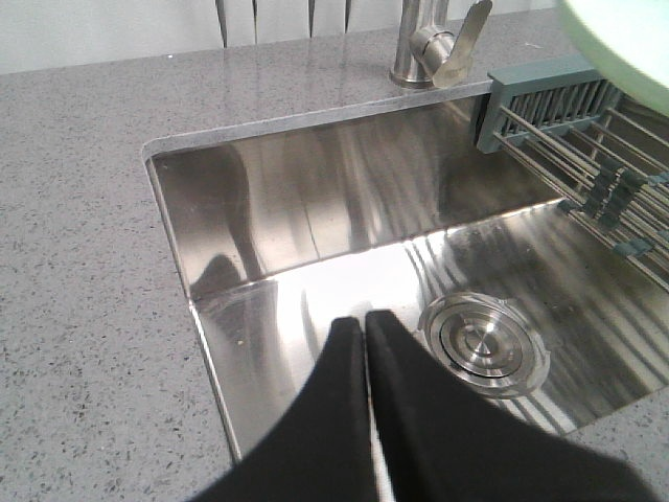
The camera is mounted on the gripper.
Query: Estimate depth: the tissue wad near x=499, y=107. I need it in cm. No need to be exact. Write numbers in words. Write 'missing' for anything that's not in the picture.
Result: missing
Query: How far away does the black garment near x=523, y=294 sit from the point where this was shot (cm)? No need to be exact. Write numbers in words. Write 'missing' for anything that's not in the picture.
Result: missing
Query: Locate the shiny sink with one point. Write 'missing' for anything that's not in the picture.
Result: x=209, y=241
Query: Find the distance between the surface at x=395, y=175 and the surface at x=244, y=106. I need it in cm. No need to be exact. Write numbers in words.
Result: Twenty-three centimetres.
Query: Compute the depth of the surface at x=45, y=89 in camera coordinates. I need it in cm. No need to be exact. Write numbers in words.
Result: Forty-nine centimetres.
